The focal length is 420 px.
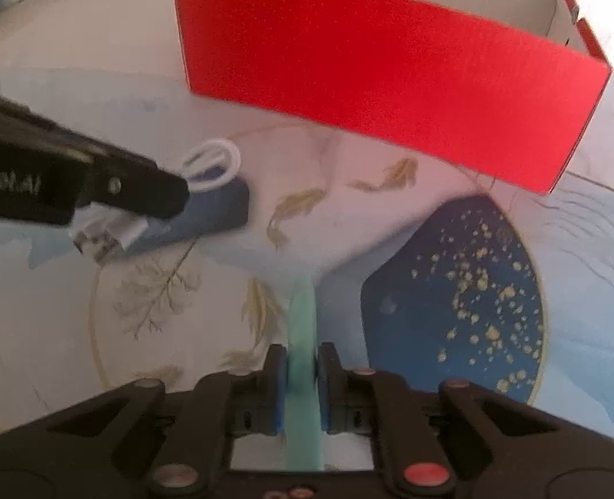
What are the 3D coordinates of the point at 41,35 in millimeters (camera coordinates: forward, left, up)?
(416, 339, 275)

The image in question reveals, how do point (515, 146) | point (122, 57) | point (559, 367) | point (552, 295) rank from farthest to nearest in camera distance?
1. point (122, 57)
2. point (515, 146)
3. point (552, 295)
4. point (559, 367)

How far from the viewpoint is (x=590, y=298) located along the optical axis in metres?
0.209

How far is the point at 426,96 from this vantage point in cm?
23.7

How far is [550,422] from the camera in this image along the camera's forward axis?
66 millimetres

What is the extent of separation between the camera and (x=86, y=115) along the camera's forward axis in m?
0.299

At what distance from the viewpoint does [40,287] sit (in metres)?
0.204

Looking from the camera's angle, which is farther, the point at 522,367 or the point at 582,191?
the point at 582,191

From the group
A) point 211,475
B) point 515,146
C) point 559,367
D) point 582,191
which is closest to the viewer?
point 211,475

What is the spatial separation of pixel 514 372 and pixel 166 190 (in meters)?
0.176

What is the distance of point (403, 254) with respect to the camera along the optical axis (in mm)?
224

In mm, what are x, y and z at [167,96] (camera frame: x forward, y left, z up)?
(310, 110, 121)

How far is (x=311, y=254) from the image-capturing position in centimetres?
22.3

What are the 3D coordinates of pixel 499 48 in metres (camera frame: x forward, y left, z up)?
(0.191, -0.102, 0.106)

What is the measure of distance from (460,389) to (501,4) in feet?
1.284

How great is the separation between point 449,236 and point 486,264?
1.05 inches

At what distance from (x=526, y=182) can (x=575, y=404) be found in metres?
0.147

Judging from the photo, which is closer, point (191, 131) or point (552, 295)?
point (552, 295)

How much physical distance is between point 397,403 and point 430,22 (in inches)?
7.76

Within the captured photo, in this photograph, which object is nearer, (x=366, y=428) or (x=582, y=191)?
(x=366, y=428)

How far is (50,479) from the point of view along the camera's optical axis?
4.8 cm

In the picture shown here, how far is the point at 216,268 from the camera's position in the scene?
21.6 centimetres
